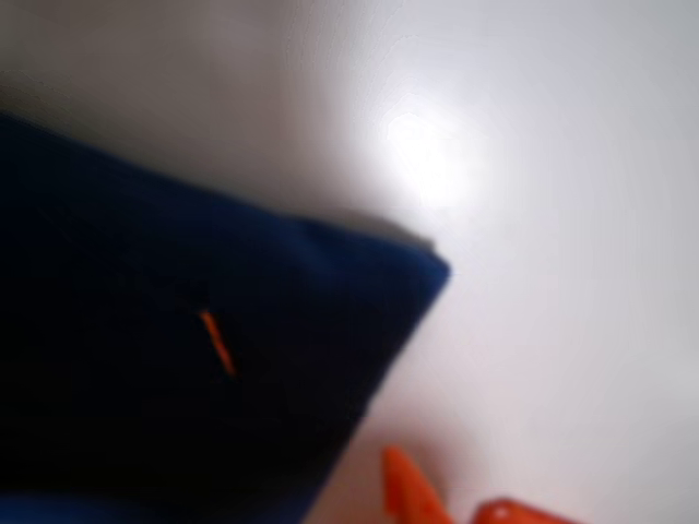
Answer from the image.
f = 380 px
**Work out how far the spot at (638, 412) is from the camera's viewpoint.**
3.6 inches

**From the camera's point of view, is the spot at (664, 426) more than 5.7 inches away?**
No

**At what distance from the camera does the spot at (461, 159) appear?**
2.5 inches

